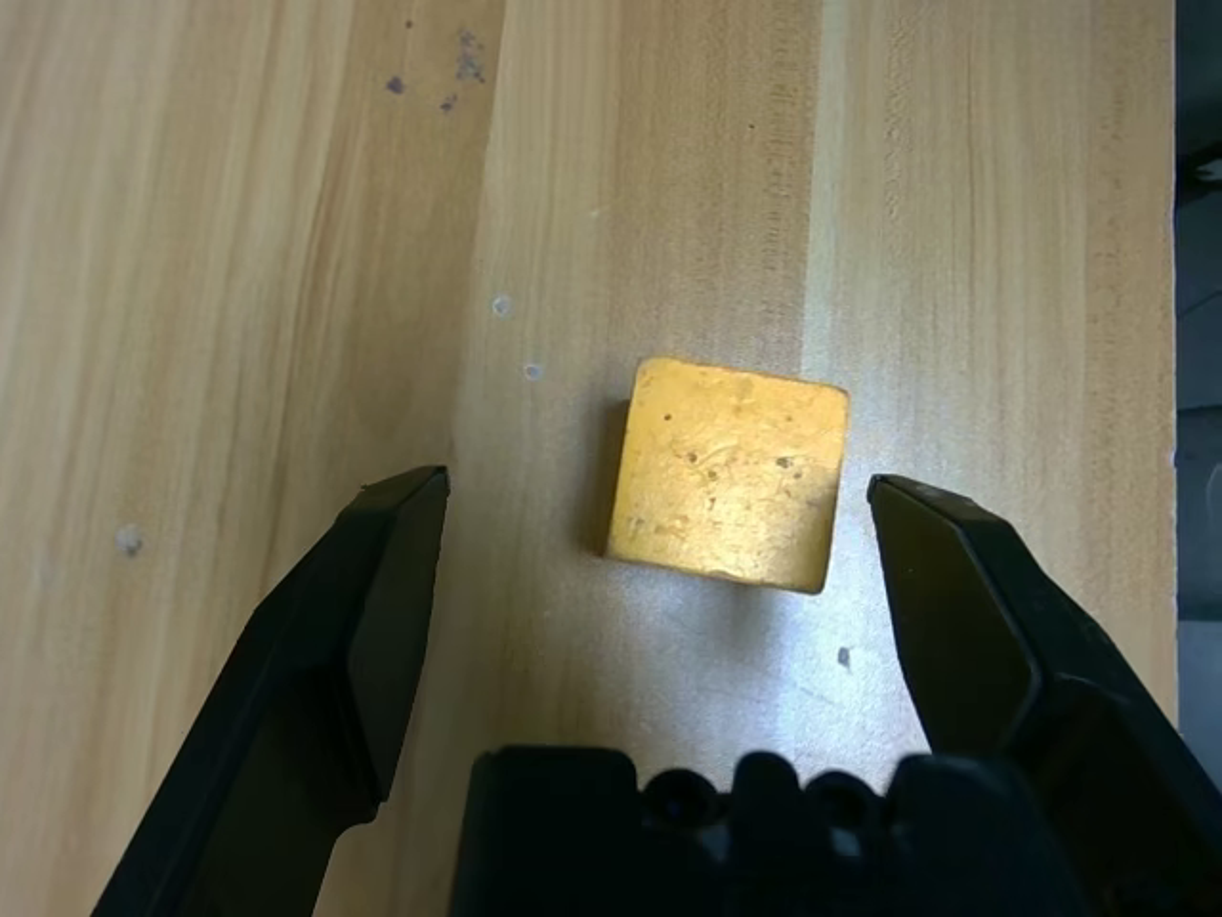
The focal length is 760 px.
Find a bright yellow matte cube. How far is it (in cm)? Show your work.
Pixel: (732, 459)
Edges: (623, 456), (836, 492)
Span in pixels = sqrt((836 - 623)^2 + (492 - 456)^2) = 216 px
Physical span ≈ 3.8 cm
Depth = focal length * physical span / span in pixels = 760 * 3.8 / 216 = 13.4 cm
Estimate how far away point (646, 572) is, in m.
0.167
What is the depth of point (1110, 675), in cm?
7.5
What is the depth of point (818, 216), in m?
0.181
